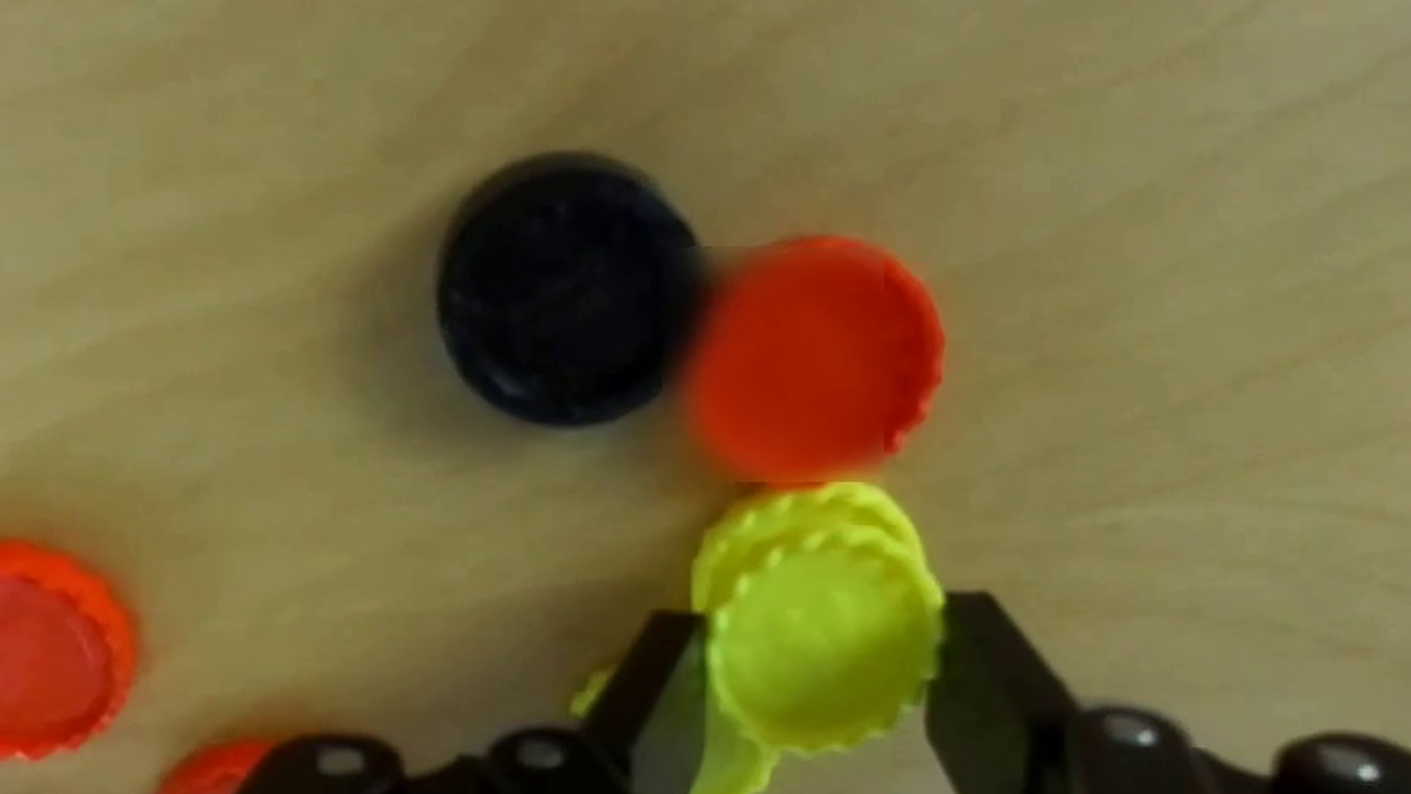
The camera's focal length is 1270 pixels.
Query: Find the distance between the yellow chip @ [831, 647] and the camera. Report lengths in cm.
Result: Estimated at 16.6 cm.
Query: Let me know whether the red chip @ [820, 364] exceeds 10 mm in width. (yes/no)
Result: Yes
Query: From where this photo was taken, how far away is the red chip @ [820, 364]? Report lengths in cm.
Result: About 16.0 cm.
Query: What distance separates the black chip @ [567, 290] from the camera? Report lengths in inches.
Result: 5.8 in from the camera.
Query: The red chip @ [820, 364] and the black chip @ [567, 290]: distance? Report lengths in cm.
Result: roughly 3.5 cm
